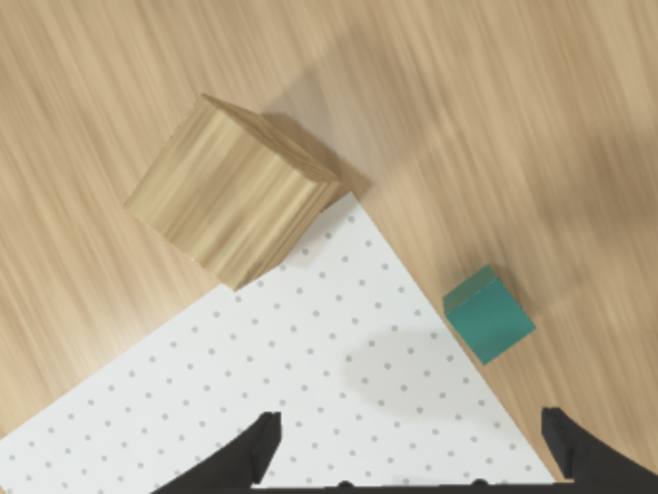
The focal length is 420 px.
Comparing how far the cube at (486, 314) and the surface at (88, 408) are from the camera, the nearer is the cube at (486, 314).
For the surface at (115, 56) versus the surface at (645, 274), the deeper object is the surface at (115, 56).
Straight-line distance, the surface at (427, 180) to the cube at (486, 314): 75 millimeters.
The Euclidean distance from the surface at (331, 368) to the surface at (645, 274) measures 178 millimeters.
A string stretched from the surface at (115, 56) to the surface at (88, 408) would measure 199 millimeters.
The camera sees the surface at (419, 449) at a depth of 239 millimeters.
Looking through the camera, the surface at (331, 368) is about 244 millimeters away.
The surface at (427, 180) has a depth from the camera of 214 millimeters.
